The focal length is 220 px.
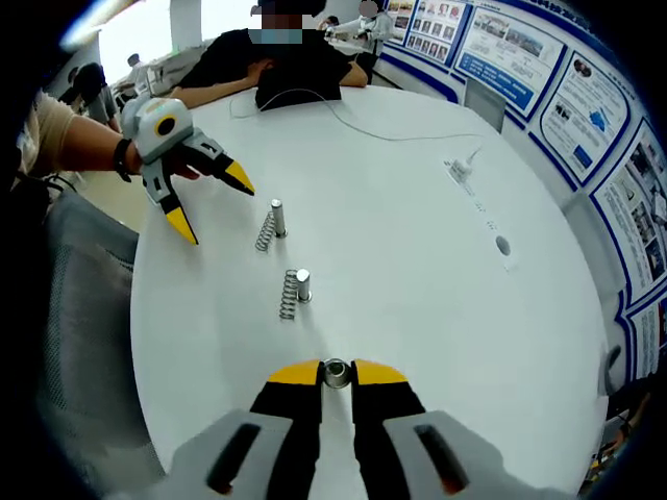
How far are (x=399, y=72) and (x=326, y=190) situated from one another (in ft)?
11.55

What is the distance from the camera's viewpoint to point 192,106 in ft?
1.42

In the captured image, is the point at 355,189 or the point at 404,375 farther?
the point at 355,189

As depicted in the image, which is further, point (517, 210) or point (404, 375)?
point (517, 210)

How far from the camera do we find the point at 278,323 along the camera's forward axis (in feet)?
0.70

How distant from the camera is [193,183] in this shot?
11.39 inches

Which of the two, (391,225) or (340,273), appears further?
(391,225)

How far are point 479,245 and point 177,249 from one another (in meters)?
0.45

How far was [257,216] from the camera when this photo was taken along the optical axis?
0.27m

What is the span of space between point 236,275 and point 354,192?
0.20 metres

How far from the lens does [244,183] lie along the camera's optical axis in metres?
0.23

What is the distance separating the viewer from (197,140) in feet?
0.68

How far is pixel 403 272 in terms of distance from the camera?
0.26 m

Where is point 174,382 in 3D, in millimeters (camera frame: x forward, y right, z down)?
(160, -178, 137)

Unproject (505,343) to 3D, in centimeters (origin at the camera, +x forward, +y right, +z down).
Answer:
(23.2, 24.4, 12.5)

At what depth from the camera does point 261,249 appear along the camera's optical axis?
25.1cm

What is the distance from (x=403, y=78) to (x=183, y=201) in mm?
3510
